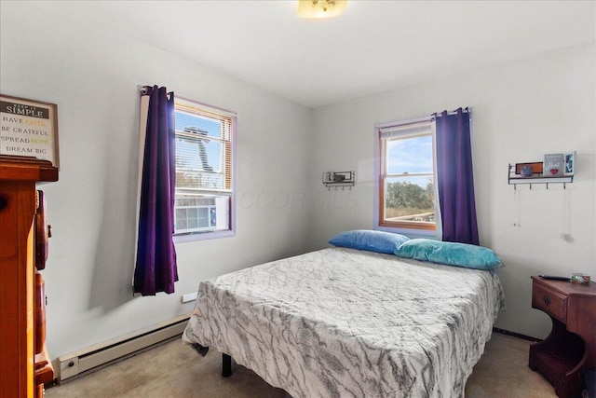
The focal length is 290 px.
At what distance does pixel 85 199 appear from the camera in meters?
2.09

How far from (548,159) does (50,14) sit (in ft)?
13.0

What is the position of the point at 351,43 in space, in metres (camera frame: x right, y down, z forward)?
(0.45, -1.29, 2.37)

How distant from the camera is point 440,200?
2949mm

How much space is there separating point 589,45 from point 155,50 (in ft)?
11.8

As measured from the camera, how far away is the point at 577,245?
235 cm

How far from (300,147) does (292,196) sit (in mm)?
695

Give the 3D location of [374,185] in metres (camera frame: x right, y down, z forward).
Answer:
(0.95, -0.16, 3.52)

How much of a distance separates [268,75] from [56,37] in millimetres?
1742

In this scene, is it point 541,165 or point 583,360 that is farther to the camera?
point 541,165

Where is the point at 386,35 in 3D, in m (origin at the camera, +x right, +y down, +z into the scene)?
(0.70, -1.29, 2.25)

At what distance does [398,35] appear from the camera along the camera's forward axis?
2.25 metres

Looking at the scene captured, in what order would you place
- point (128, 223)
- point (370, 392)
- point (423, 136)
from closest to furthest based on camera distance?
1. point (370, 392)
2. point (128, 223)
3. point (423, 136)

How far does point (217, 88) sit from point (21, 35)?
146 centimetres

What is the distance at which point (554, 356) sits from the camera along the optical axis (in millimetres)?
2037

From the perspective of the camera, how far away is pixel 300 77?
3084 mm

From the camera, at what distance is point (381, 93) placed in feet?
11.4

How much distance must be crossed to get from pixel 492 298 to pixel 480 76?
2.08 m

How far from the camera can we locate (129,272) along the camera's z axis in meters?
2.35

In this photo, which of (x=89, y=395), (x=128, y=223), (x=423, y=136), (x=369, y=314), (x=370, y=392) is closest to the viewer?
(x=370, y=392)

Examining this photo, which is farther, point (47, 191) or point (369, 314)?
point (47, 191)

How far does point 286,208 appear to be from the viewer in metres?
3.77

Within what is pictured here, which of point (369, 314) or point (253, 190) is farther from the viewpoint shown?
point (253, 190)
